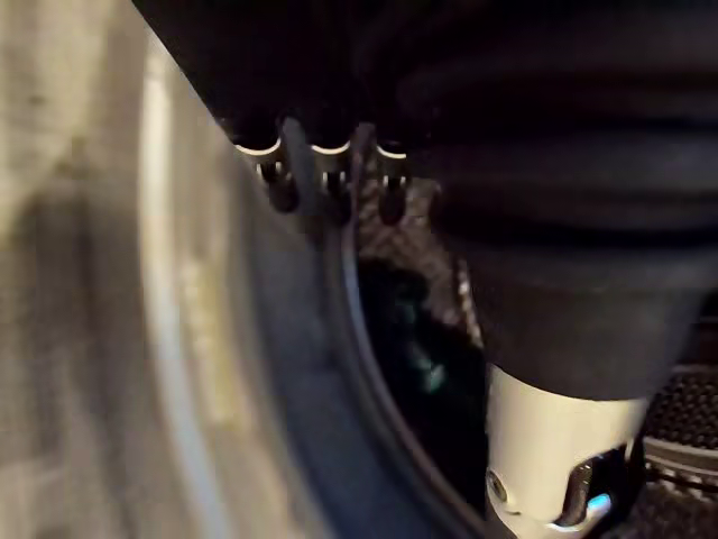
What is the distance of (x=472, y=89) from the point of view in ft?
0.18

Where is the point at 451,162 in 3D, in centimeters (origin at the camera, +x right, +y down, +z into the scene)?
(1.6, -2.3, 6.5)

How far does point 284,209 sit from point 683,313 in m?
0.14

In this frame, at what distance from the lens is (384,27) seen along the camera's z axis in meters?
0.06

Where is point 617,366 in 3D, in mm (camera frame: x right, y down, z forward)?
(46, 16, 62)

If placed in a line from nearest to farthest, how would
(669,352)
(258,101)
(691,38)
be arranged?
(691,38), (669,352), (258,101)

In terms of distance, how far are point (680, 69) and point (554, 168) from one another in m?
0.02

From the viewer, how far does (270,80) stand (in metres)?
0.09

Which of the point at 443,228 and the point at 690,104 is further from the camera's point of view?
the point at 443,228

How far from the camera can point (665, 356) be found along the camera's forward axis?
0.06 meters

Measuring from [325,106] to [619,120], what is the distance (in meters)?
0.07

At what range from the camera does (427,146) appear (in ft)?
0.24

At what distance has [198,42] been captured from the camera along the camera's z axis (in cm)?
7.1

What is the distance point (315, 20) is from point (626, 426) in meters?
0.11

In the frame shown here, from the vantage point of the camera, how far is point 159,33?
2.77 inches

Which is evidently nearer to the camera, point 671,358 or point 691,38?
point 691,38

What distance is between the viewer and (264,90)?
0.09 meters

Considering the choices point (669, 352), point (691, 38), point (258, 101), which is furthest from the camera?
point (258, 101)

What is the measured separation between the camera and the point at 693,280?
5.2 cm

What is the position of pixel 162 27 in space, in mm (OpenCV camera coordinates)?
(-42, -51, 68)

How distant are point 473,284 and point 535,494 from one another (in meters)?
0.06

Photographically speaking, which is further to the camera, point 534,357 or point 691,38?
point 534,357
